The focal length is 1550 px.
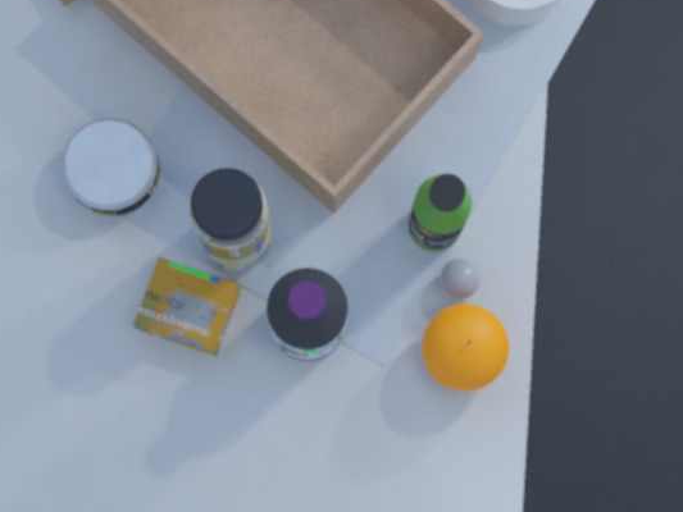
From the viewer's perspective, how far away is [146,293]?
1387 mm

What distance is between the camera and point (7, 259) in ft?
4.653

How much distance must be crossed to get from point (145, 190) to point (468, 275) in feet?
0.980

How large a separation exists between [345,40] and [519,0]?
166 mm

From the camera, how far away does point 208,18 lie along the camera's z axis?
1456mm

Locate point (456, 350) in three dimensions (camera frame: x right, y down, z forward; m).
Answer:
(0.100, 0.081, 1.338)

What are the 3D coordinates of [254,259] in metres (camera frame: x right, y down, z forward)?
(-0.077, 0.003, 1.385)

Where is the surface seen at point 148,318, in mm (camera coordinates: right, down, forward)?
(-171, 55, 1383)

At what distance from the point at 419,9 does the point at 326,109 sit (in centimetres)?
12.7

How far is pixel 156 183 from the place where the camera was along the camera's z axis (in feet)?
4.667

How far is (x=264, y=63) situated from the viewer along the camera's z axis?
57.05 inches

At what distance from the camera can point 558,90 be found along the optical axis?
2.395m

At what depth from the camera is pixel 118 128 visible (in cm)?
140.3

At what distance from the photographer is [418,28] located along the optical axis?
145.7cm

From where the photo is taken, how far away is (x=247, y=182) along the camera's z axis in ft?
4.185

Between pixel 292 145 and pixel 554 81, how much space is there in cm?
104.6
